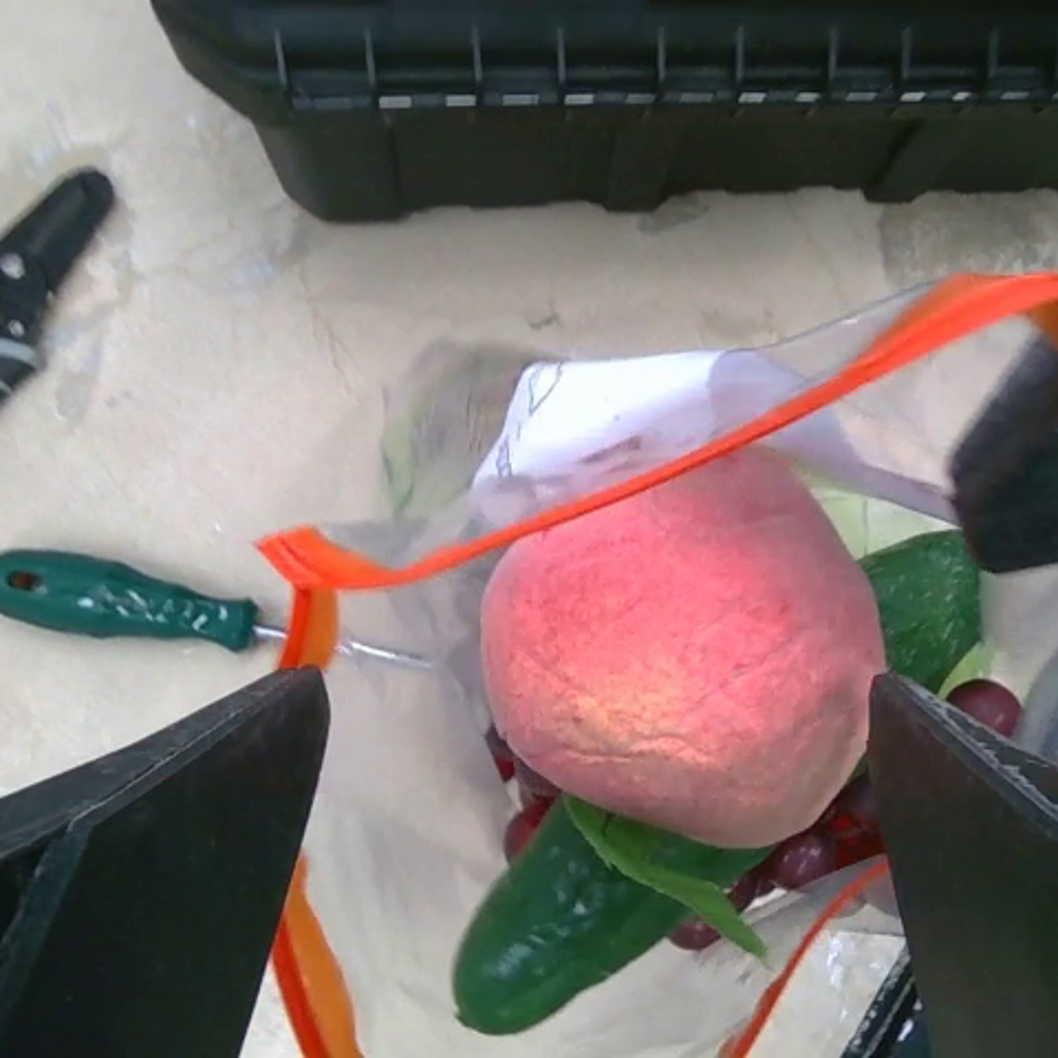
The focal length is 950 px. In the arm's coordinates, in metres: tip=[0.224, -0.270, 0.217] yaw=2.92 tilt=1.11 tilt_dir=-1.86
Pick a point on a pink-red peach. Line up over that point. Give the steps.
Pink-red peach: at (677, 616)
Where the gripper would land: (591, 693)
Gap right in the picture ≈ 0.015 m
Gap up in the picture ≈ 0.013 m
Picture right, in the arm's axes = (cos(yaw), sin(yaw)) = (cos(2.92), sin(2.92)) = (-0.976, 0.220)
Picture up, in the arm's axes = (-sin(yaw), cos(yaw)) = (-0.220, -0.976)
Move = gap right · picture right + gap up · picture up = 0.015 · (-0.976, 0.220) + 0.013 · (-0.220, -0.976) = (-0.017, -0.009) m
New position = tip + move = (0.224, -0.270) + (-0.017, -0.009) = (0.207, -0.279) m
Distance to move = √((-0.017)² + (-0.009)²) = 0.019 m
Already lined up (within 0.02 m)? 0.019 < 0.02, so yes
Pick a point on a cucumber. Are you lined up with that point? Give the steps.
Cucumber: at (571, 920)
Where the gripper would land: (591, 693)
Gap right in the picture ≈ 0.001 m
Gap up in the picture ≈ -0.040 m
Picture right, in the arm's axes = (cos(yaw), sin(yaw)) = (cos(2.92), sin(2.92)) = (-0.976, 0.220)
Picture up, in the arm's axes = (-sin(yaw), cos(yaw)) = (-0.220, -0.976)
Move = gap right · picture right + gap up · picture up = 0.001 · (-0.976, 0.220) + (-0.040) · (-0.220, -0.976) = (0.008, 0.039) m
New position = tip + move = (0.224, -0.270) + (0.008, 0.039) = (0.232, -0.231) m
Distance to move = √(0.008² + 0.039²) = 0.040 m
Lined up (within 0.02 m)? 0.040 ≥ 0.02, so no
